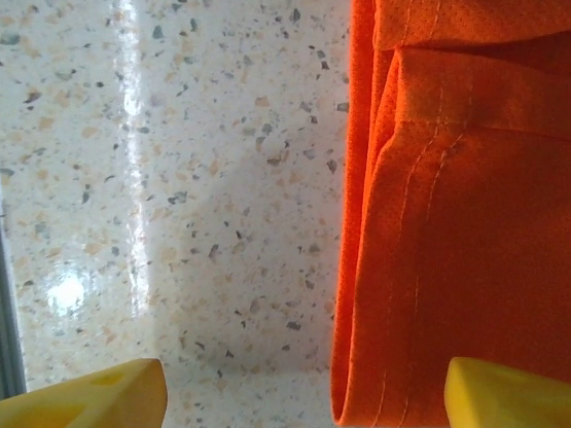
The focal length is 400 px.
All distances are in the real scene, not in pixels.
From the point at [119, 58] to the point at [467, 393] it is 0.11 meters.
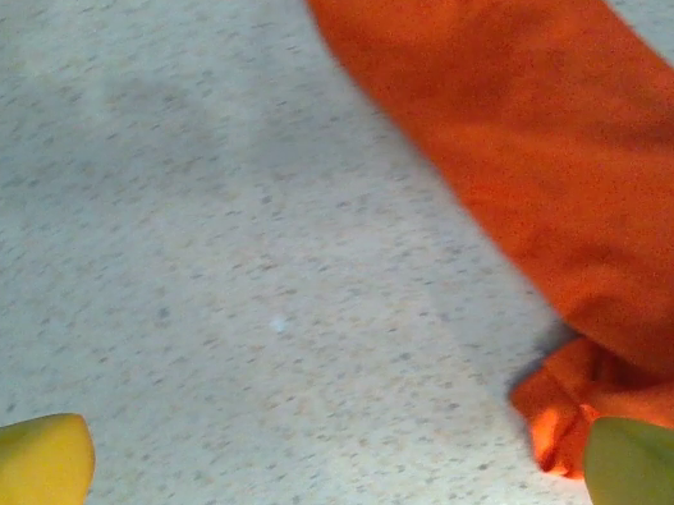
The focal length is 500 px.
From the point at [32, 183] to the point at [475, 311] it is 0.26 meters.
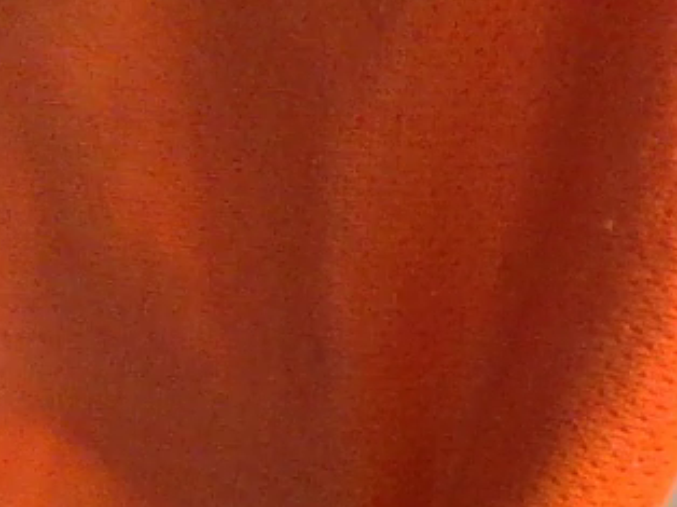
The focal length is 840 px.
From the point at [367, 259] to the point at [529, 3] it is 0.04 meters.
